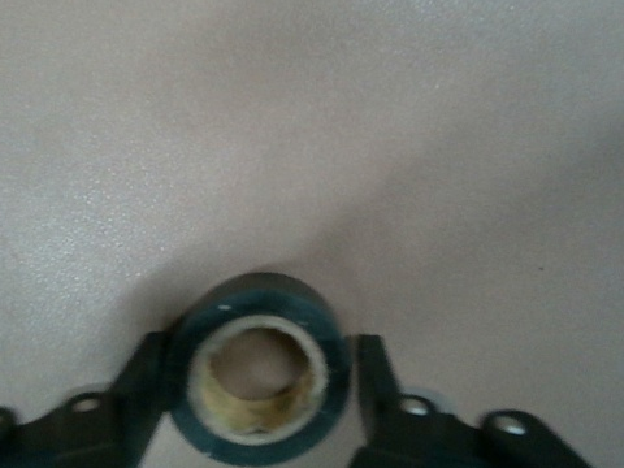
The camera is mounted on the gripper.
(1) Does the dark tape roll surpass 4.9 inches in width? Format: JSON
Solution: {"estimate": false}
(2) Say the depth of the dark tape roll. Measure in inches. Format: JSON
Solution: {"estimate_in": 5.5}
